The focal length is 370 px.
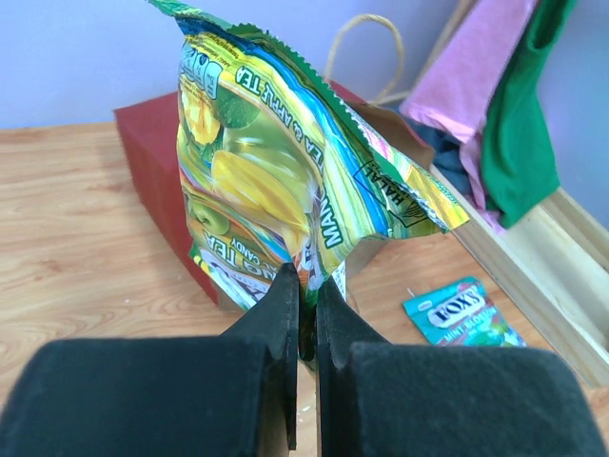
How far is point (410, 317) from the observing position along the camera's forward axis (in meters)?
0.51

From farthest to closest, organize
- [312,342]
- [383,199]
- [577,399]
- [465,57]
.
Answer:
[465,57]
[312,342]
[383,199]
[577,399]

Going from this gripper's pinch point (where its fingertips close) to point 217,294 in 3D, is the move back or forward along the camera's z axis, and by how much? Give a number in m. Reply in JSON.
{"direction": "forward", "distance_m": 0.223}

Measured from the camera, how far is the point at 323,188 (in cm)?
9.5

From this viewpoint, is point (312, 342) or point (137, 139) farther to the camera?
point (137, 139)

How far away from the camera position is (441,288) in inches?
21.56

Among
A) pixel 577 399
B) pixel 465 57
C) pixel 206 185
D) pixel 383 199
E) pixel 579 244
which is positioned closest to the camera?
pixel 577 399

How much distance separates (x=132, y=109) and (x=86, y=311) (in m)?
0.24

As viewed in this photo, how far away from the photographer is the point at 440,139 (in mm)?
656

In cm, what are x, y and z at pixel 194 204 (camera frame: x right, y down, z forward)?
(-4.8, -1.2, 15.6)

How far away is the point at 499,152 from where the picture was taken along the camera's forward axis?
22.04 inches

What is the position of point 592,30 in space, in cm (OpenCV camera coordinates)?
(48.7, -34.7, 63.5)

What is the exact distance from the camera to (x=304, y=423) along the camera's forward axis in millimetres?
409

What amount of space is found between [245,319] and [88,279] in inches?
16.80

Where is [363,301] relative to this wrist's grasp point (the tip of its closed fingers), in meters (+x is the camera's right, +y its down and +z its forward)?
(0.074, 0.077, 0.361)

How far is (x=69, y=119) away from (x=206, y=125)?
551 mm

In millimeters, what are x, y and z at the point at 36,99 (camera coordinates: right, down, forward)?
(-380, -184, 510)

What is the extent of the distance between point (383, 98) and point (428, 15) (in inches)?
6.11

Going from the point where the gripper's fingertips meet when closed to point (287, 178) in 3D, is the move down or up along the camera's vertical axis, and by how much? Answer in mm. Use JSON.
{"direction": "up", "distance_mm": 34}

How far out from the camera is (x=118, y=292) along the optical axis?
0.44 metres

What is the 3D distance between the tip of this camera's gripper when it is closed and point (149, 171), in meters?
0.32

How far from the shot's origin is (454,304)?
52.0cm

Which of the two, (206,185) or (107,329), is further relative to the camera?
(107,329)

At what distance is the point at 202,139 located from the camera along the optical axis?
0.13 m

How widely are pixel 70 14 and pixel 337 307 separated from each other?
53.4 cm

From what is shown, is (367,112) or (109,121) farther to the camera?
(109,121)

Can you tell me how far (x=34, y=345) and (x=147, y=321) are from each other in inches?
4.36
